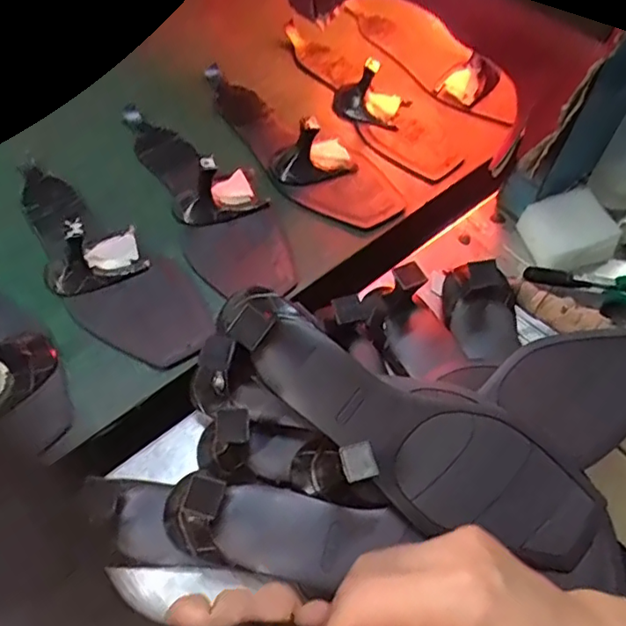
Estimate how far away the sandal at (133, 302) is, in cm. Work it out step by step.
Endpoints: (21, 192), (211, 333)
Actual size ≈ 18.9 cm
Size in the image = sqrt((211 - 21)^2 + (333 - 192)^2) = 237 px
Focal length ≈ 600 px
Depth = focal length * actual size / size in the image = 600 * 18.9 / 237 = 47.8 cm
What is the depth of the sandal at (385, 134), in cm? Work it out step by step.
Endpoints: (292, 18), (454, 171)
Actual size ≈ 23.0 cm
Size in the image = sqrt((454 - 292)^2 + (171 - 18)^2) = 223 px
Depth = focal length * actual size / size in the image = 600 * 23.0 / 223 = 61.9 cm
